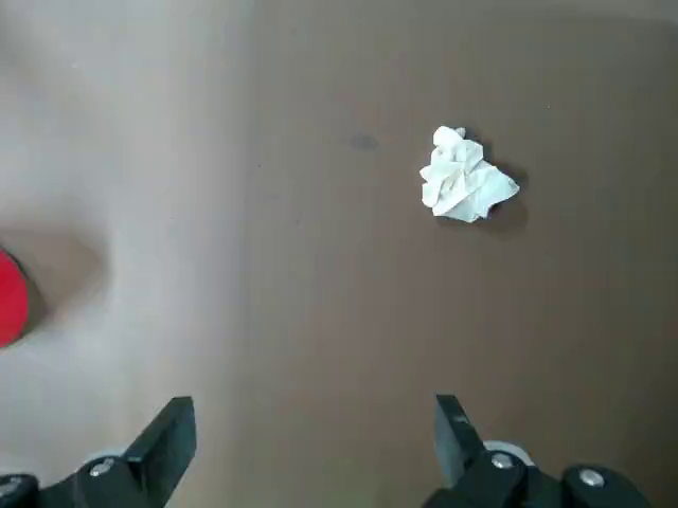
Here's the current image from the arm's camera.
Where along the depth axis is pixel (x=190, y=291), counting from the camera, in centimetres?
62.9 centimetres.
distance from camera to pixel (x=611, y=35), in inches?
23.2 inches.
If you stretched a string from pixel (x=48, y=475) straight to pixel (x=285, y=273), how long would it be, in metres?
0.514 metres.
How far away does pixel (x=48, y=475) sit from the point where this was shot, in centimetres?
66.3 centimetres.
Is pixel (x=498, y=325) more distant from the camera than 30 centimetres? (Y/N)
Y.
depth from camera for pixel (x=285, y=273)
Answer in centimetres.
62.8 centimetres.
